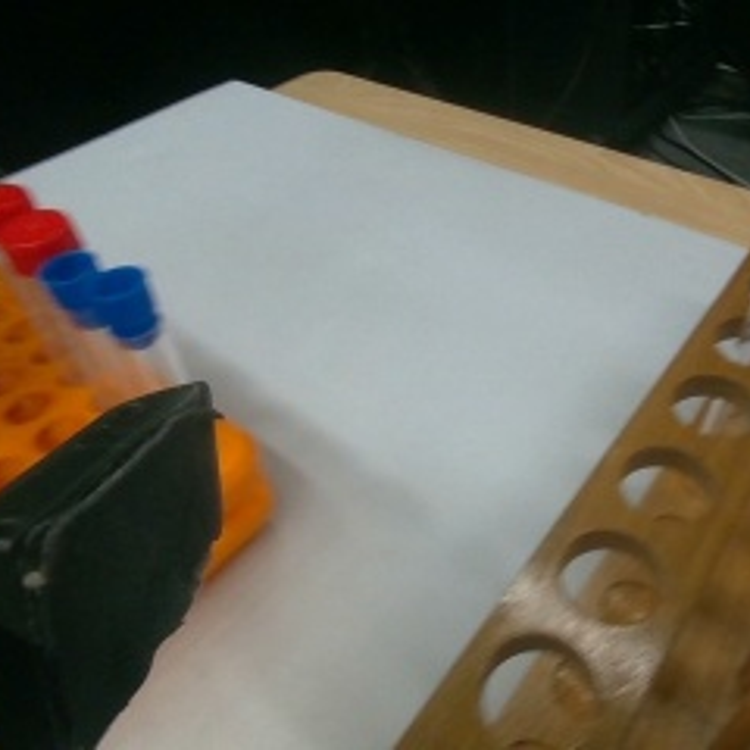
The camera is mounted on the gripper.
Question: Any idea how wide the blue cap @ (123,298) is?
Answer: Around 1.5 centimetres

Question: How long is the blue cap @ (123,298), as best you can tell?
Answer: Around 2.2 centimetres

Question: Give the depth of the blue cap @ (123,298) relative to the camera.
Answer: Around 17.8 centimetres

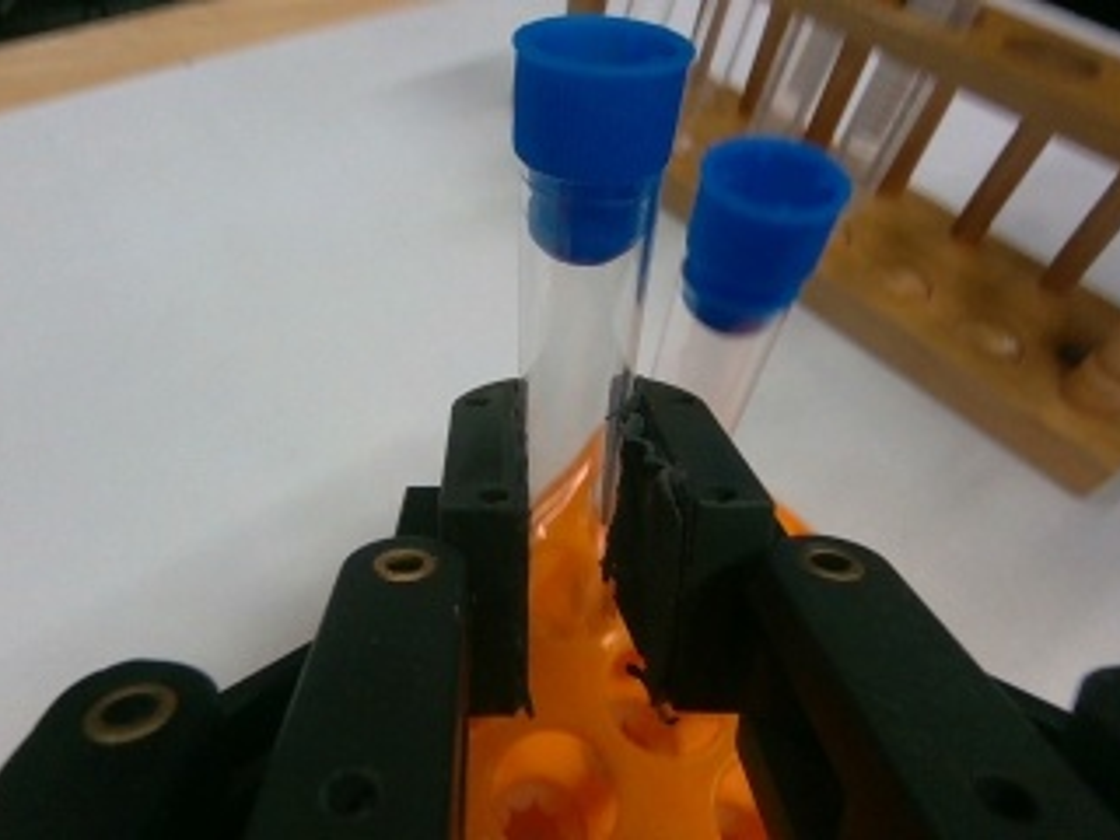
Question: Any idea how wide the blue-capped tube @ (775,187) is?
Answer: Around 1.3 centimetres

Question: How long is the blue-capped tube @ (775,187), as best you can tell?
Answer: Around 3.0 centimetres

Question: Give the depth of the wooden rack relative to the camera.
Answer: Around 20.7 centimetres

